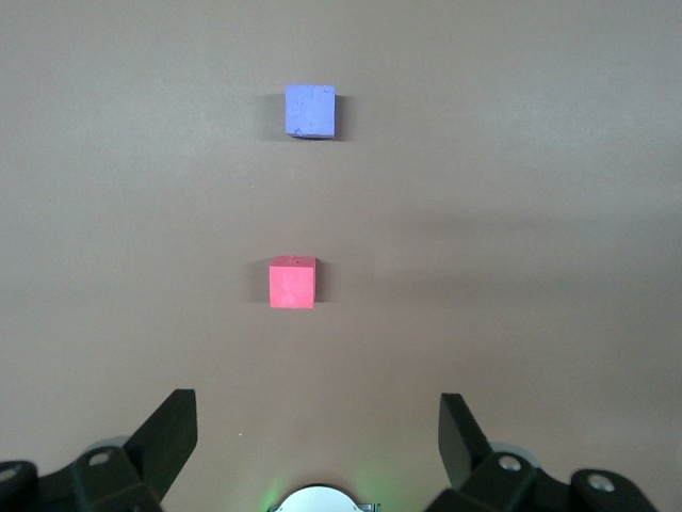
Depth to the red-pink cube at <292, 283>, please. In cm, please. Format: JSON
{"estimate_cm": 56.4}

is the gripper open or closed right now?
Open

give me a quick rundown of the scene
A blue cube and a pink cube sit apart on a plain greyish surface, with the blue one farther from the gripper. Two black gripper fingers come in at the bottom corners, and a white rounded part shows at the bottom edge between them.

Is the gap between the camera and the purple-blue cube at <309, 110> smaller than 26 centimeters? Format: JSON
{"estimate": false}

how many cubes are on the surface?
There are two cubes.

